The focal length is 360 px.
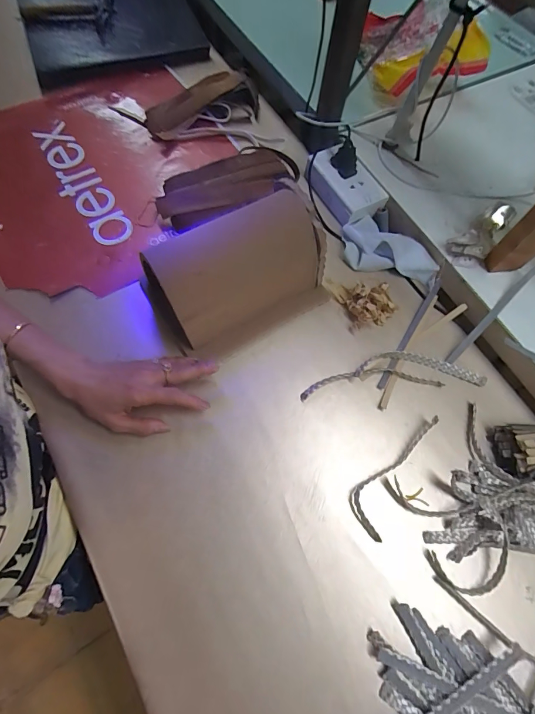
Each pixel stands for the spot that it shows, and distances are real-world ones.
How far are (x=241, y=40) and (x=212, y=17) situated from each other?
4.31 inches

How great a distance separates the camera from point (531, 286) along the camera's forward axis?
0.473m

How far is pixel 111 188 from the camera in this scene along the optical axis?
0.548 m

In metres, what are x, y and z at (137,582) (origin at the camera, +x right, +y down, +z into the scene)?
(-0.131, 0.227, 0.363)

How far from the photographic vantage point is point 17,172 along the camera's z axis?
1.818 feet

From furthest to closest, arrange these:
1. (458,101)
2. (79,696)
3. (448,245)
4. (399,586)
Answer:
1. (79,696)
2. (458,101)
3. (448,245)
4. (399,586)

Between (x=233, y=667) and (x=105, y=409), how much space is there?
11.07 inches

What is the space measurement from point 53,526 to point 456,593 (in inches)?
17.19

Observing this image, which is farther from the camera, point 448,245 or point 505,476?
point 448,245

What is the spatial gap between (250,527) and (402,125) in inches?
23.71

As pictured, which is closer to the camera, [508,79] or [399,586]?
[399,586]

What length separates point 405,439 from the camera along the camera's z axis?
0.437m

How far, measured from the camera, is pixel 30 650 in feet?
3.101

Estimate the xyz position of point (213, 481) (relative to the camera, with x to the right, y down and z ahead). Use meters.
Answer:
(-0.060, 0.140, 0.404)

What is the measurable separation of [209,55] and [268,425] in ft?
2.298

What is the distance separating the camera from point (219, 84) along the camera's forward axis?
59.2cm

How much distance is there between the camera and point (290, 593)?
367 mm

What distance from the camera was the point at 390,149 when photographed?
1.850 feet

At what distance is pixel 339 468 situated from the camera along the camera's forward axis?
1.379 feet

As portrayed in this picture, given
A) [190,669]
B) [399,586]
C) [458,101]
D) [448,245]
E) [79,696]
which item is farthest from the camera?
[79,696]

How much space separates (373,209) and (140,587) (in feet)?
1.834

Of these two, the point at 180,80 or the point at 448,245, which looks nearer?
the point at 448,245

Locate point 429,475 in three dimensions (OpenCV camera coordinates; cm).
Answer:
(18.9, 13.9, 42.0)
